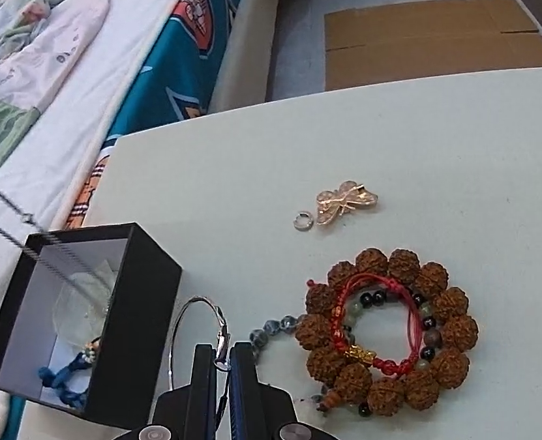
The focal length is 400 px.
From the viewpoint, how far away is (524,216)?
0.677ft

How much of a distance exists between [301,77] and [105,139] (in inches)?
31.03

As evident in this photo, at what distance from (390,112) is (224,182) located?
0.14 meters

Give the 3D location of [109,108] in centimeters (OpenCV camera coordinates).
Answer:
(-18.6, -13.6, 43.6)

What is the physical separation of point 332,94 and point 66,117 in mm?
355

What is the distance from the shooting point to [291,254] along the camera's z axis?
248 millimetres

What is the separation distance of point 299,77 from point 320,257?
0.95m

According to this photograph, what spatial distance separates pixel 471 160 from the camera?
24.0 centimetres

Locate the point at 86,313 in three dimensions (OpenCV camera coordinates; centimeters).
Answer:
(-13.3, 6.7, 26.3)

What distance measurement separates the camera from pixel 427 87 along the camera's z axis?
0.950 ft

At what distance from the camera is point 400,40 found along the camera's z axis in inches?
41.15

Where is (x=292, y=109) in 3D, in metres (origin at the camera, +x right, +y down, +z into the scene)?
(0.019, -0.091, 0.324)

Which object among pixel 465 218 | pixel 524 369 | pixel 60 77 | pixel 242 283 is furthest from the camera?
pixel 60 77

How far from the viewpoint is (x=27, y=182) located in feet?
1.36

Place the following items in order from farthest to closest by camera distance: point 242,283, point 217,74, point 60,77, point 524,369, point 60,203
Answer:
1. point 217,74
2. point 60,77
3. point 60,203
4. point 242,283
5. point 524,369

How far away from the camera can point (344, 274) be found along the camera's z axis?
0.21m

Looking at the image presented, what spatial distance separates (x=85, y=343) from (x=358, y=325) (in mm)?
181

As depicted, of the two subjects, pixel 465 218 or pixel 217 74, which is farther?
pixel 217 74

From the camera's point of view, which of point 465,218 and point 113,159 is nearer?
point 465,218

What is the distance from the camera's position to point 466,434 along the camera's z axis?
156 millimetres

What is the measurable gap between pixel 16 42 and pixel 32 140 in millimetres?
593

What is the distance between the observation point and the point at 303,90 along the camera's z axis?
1049 millimetres

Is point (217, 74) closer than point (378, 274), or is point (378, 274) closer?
point (378, 274)
